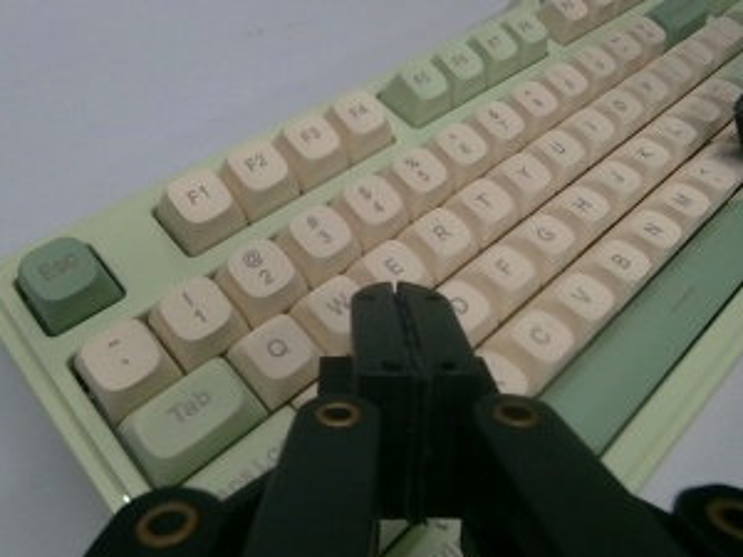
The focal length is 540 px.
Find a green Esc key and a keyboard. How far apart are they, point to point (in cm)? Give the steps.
Green Esc key: at (68, 285), depth ≈ 12.2 cm
Keyboard: at (523, 179), depth ≈ 16.2 cm
Difference in the image plane ≈ 12.2 cm
Depth difference = 16.2 - 12.2 = 4.0 cm
Total distance = sqrt(difference in the image plane^2 + depth difference^2) = sqrt(12.2^2 + 4.0^2) = 12.8 cm
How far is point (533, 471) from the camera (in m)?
0.059
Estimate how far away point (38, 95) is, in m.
0.217
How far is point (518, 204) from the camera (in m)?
0.161
